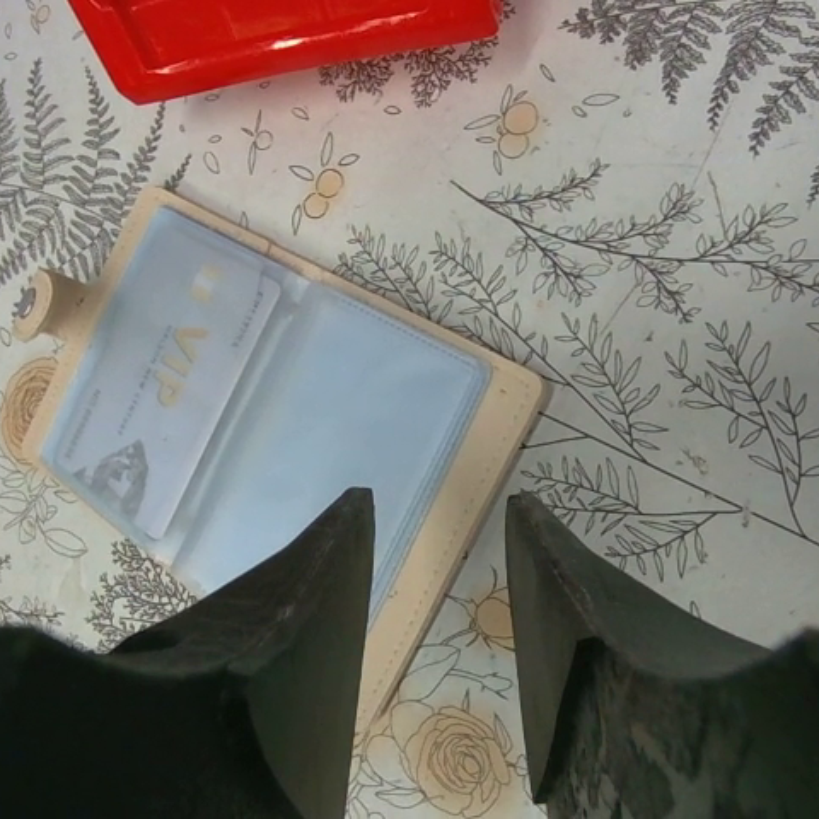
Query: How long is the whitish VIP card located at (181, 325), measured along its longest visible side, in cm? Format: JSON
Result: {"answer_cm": 8.6}
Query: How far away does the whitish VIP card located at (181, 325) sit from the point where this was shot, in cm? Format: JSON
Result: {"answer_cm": 23.1}
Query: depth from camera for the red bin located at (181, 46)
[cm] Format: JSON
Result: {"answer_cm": 20.9}
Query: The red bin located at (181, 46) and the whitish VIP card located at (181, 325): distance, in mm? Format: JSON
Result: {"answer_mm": 80}
